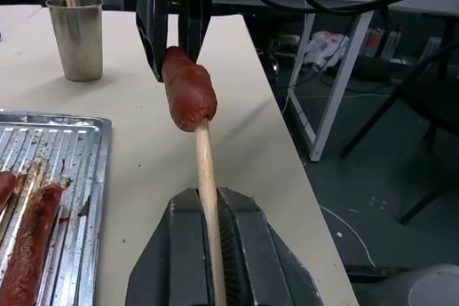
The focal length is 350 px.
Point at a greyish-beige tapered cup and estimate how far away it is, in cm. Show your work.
Location: (81, 39)
Endpoints: (74, 7), (75, 81)
Size in pixels = sqrt((75 - 74)**2 + (81 - 7)**2) = 74 px
Physical size ~ 8.2 cm
Distance from the camera = focal length * physical size / size in pixels = 350 * 8.2 / 74 = 38.8 cm
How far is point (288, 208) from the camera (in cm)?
24.6
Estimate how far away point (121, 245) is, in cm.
21.0
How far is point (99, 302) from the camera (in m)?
0.179
